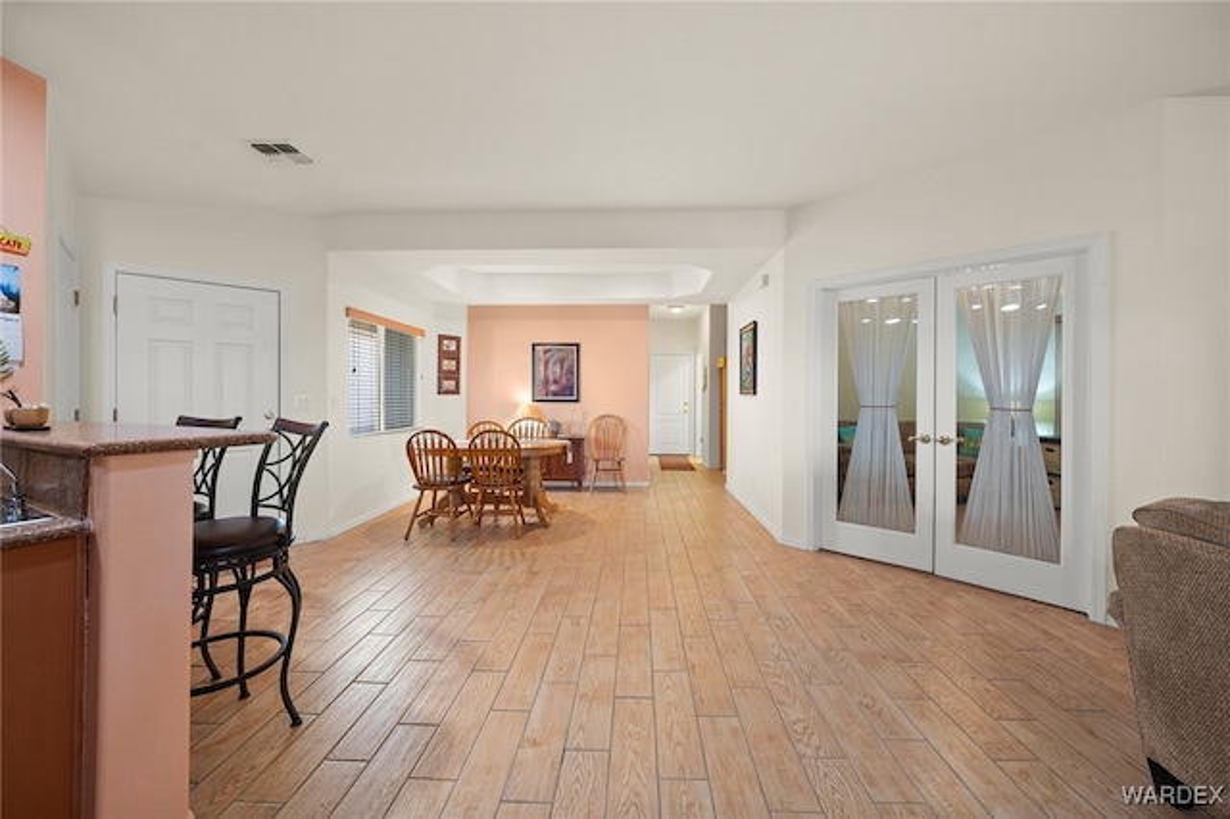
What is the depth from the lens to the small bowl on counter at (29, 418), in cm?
155.9
